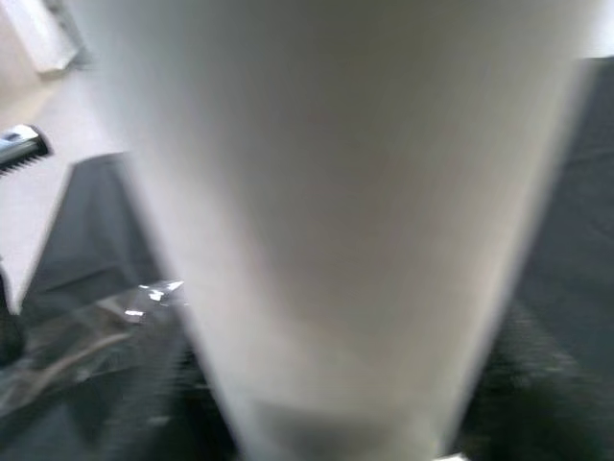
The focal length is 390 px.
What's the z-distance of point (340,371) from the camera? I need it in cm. 6.1
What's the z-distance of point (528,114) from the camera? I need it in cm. 4.4
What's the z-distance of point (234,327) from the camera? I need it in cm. 6.3
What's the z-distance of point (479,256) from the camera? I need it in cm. 5.3
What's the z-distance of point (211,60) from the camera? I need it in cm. 3.8
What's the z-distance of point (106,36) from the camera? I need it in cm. 3.9
